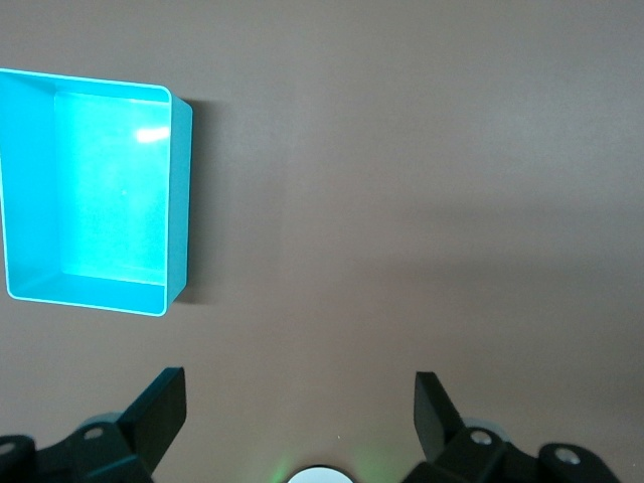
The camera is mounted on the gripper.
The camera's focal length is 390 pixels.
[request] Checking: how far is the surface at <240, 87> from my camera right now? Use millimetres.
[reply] About 595 millimetres
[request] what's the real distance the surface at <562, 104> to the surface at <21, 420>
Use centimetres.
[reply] About 109.0 centimetres
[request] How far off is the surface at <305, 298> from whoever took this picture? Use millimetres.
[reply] About 662 millimetres
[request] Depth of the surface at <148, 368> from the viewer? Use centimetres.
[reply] About 70.0 centimetres
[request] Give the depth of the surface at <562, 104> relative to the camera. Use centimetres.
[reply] About 58.4 centimetres
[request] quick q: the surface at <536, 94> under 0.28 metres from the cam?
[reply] No
